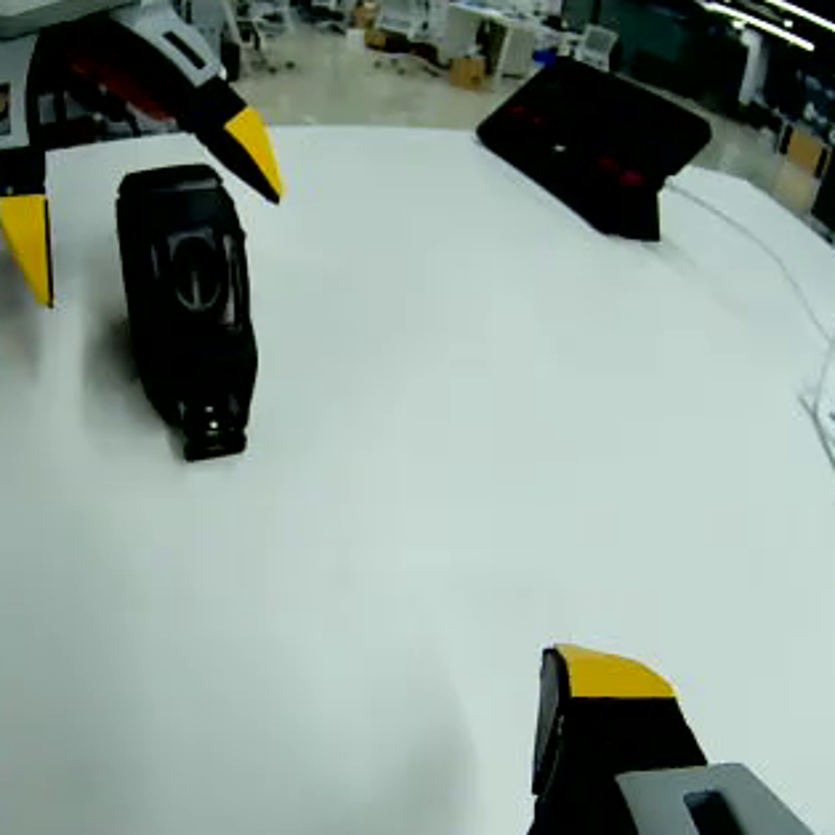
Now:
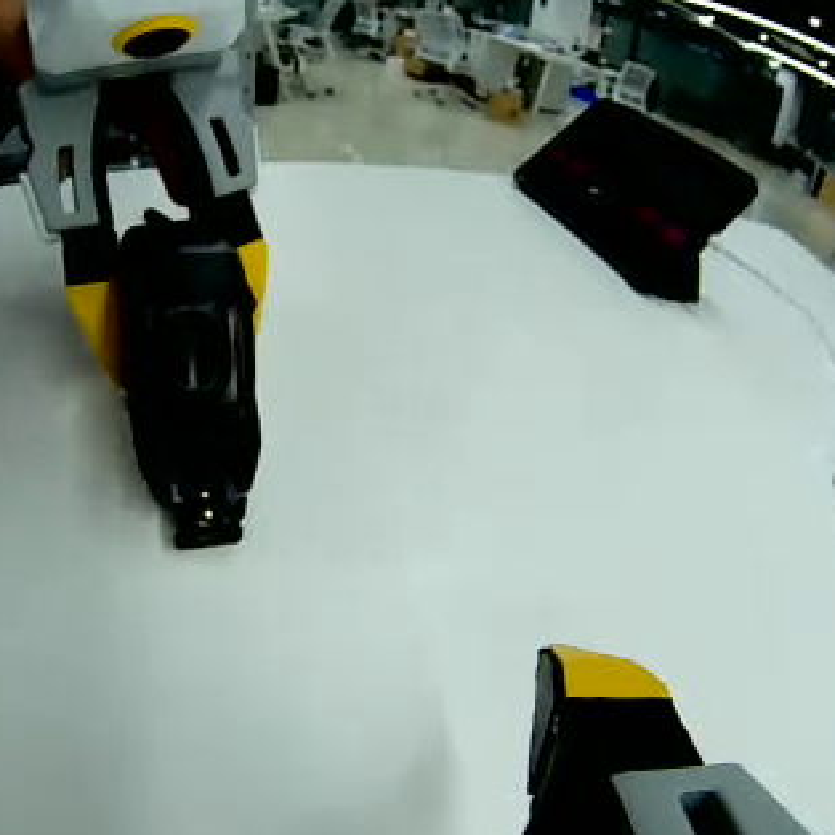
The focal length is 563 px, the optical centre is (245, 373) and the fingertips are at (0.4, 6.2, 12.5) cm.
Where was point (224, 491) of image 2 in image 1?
[227, 404]
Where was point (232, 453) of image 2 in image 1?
[233, 368]
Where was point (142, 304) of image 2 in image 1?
[145, 246]
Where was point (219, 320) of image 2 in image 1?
[215, 245]
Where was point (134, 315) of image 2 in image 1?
[134, 251]
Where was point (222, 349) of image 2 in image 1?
[219, 271]
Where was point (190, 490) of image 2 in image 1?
[195, 406]
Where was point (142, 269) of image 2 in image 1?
[141, 210]
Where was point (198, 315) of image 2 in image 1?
[196, 241]
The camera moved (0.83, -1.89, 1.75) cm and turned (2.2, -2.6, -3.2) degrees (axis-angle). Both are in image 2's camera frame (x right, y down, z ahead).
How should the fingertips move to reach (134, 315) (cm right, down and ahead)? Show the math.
Same point in image 1: (134, 251)
Lens distortion: small
With the camera's turn undone = (134, 251) rotated by (-2.2, 2.6, 3.2) degrees = (167, 269)
Parallax in y = 269 − 315 = -46 px
Pixels from centre = 269 − 373 = -104 px
Depth = (focal length × move down − pixels from centre × move ahead) / parallax = (563 × (-1.89) − (-104) × 1.75) / (-46) = (-1064.07 − (-182)) / (-46) = -882.07 / (-46) = 19.2 cm
Right of the camera = (x − centre x) × depth / focal length = (134 − 245) × 19.2 / 563 = -3.8 cm
Down from the camera = (y − centre y) × depth / focal length = (315 − 373) × 19.2 / 563 = -2.0 cm
Offset = (right, down, depth) − fingertips = (-3.8, -2.0, 19.2) − (0.4, 6.2, 12.5) = (-4.2, -8.2, 6.7) cm
Between the fingers? no
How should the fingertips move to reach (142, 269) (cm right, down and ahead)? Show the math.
Same point in image 1: (141, 210)
Lens distortion: too large to triangulate
Depth ≈ 19.1 cm
Right of the camera = (x − centre x) × depth / focal length = (142 − 245) × 19.1 / 563 = -3.5 cm
Down from the camera = (y − centre y) × depth / focal length = (269 − 373) × 19.1 / 563 = -3.5 cm
Offset = (right, down, depth) − fingertips = (-3.5, -3.5, 19.1) − (0.4, 6.2, 12.5) = (-3.9, -9.7, 6.6) cm
Between the fingers? no
